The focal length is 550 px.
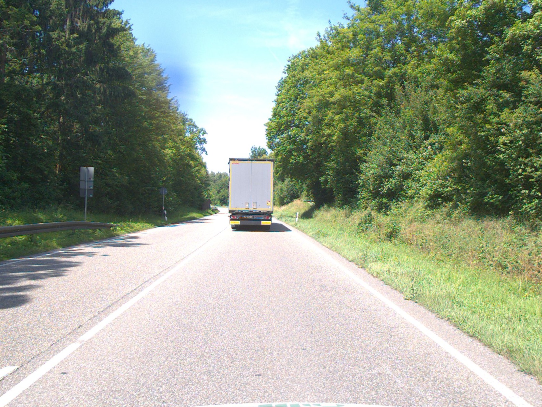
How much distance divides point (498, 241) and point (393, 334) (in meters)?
9.19

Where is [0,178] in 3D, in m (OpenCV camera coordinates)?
(-13.31, -1.16, 26.94)

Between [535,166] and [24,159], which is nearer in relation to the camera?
[535,166]

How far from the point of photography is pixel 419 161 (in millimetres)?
26787

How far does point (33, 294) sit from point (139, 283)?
2033mm

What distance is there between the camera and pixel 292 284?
35.5 ft

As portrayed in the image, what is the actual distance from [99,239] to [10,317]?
16027mm

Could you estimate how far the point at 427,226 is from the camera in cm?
2167

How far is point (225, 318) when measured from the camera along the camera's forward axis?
7372mm

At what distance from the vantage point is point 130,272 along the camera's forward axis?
1225cm

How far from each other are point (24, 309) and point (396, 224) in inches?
727

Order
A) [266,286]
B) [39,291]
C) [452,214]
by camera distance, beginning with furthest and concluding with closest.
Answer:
[452,214]
[266,286]
[39,291]

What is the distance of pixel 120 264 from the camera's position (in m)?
14.0

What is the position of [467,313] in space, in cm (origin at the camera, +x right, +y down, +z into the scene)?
(256, 135, 710)

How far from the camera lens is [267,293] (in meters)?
9.73

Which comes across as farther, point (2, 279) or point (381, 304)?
point (2, 279)

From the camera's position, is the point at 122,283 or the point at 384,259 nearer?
the point at 122,283

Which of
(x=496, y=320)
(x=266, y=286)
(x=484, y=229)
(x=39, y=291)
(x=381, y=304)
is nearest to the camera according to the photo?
(x=496, y=320)

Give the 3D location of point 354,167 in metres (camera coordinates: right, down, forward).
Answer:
(6.37, -2.61, 41.96)

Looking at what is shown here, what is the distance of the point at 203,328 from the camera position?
678cm

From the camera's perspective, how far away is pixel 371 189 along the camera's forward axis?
3269 centimetres

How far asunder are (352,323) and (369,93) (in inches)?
1258

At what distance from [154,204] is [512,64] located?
46.0 metres
